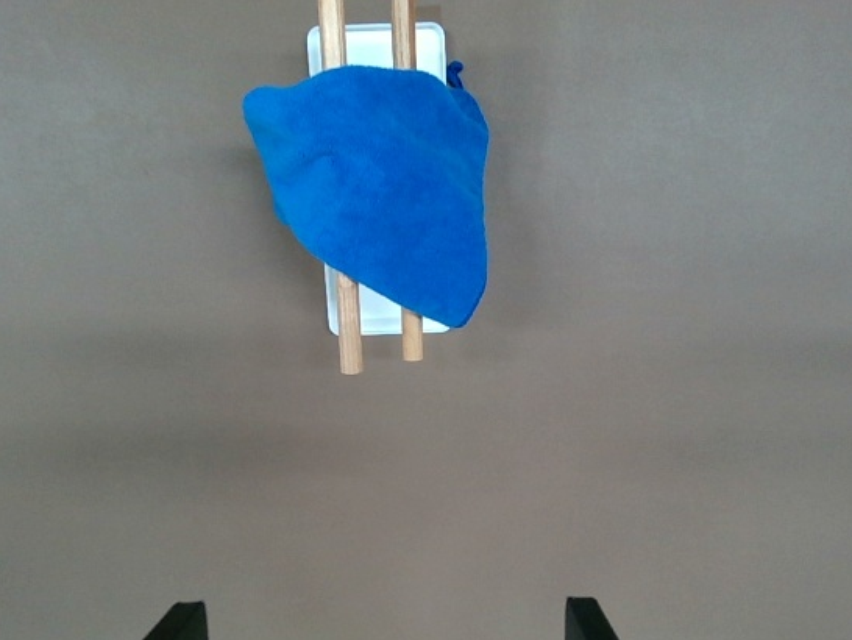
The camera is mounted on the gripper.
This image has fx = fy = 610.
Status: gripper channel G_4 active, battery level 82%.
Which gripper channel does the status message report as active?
Channel G_4
will need to grip the towel located at (x=384, y=186), how wide is it
Give it in inches. Tell me briefly.
Looks like 5.5 inches.
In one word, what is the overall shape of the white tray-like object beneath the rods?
Rectangular
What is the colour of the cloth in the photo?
The cloth is blue.
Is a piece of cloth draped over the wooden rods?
Yes, a piece of cloth is draped over the wooden rods.
